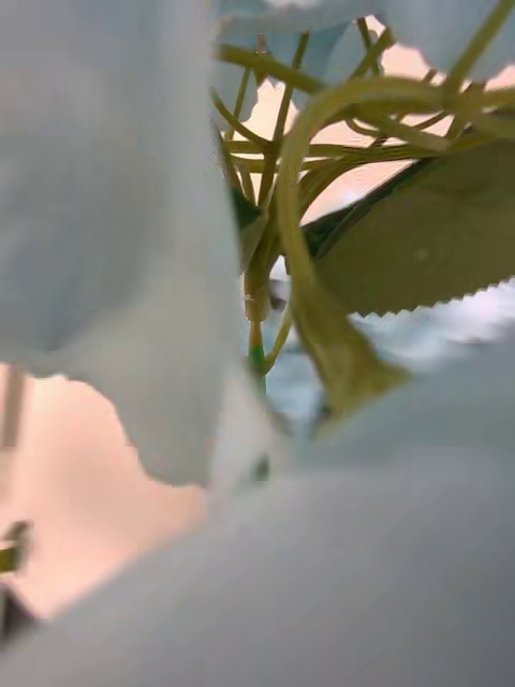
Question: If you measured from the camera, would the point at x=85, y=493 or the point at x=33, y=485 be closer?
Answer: the point at x=85, y=493

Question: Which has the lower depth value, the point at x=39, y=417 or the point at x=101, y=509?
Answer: the point at x=101, y=509

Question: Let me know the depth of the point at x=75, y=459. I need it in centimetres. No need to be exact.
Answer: 61cm

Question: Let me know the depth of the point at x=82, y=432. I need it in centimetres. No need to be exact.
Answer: 61cm

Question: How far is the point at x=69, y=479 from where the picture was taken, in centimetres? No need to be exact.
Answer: 62cm

